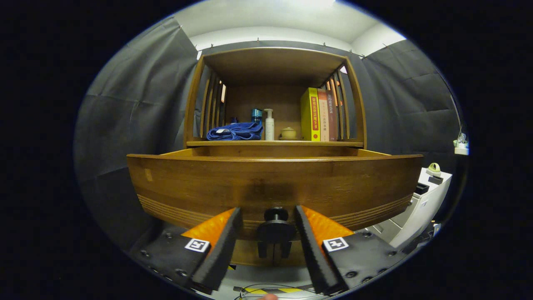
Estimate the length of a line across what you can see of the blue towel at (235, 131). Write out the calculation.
Real size: about 18.4 cm
Opposite edges: (208, 132), (262, 131)
Apparent size = sqrt((262 - 208)^2 + (132 - 131)^2) = 54 px
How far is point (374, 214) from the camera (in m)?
0.14
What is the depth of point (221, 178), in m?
0.14
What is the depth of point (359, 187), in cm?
13.3
